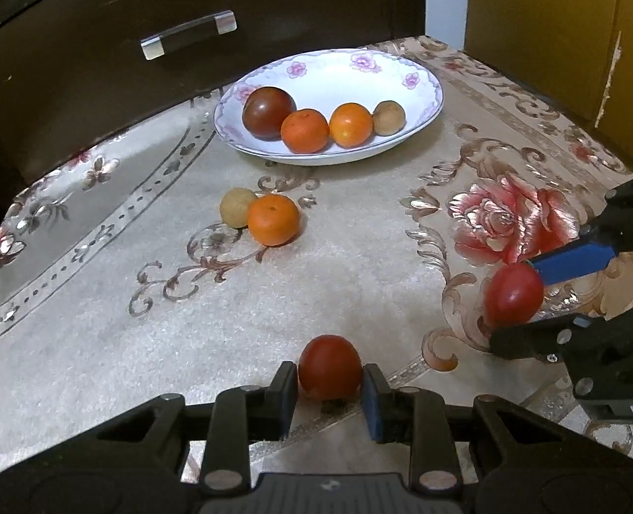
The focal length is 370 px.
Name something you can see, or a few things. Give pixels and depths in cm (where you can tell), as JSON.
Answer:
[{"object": "dark tomato", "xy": [268, 103], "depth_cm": 25.1}, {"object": "yellow wall", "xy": [596, 20]}, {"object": "metal handle", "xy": [189, 35], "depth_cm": 27.3}, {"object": "small tan fruit", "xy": [389, 116], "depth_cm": 24.5}, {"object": "small red tomato", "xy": [330, 366], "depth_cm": 14.0}, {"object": "white flowered plate", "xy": [405, 89], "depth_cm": 28.5}]

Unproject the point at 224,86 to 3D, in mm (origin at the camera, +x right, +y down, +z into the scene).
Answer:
(-95, -177, 339)

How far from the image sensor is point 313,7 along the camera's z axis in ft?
1.03

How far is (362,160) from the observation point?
256 millimetres

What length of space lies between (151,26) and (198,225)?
0.21 m

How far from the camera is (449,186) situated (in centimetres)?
23.0

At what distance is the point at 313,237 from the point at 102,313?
0.14 m

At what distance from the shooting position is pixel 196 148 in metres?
0.30

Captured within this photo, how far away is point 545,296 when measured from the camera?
171 millimetres

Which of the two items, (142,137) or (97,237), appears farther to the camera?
(142,137)

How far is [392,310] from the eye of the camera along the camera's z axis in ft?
0.59

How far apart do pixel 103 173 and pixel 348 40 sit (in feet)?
0.94

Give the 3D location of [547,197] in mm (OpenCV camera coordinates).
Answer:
(158, -44, 213)

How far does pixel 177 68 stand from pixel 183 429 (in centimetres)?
33.7

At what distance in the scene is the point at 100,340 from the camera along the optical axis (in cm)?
18.7

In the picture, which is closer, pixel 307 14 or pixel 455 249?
pixel 455 249

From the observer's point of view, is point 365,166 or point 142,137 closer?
point 365,166

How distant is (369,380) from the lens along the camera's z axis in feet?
0.41
